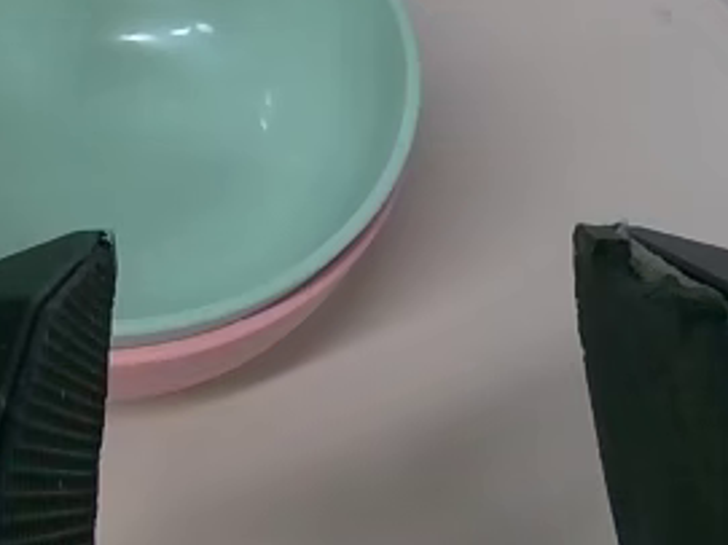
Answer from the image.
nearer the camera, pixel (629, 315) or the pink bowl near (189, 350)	Pixel (629, 315)
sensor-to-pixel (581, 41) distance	14 inches
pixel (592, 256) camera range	4 inches
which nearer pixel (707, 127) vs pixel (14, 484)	Pixel (14, 484)
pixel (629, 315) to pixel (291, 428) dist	7 inches
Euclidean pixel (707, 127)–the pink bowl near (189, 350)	8 inches
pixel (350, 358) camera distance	11 inches
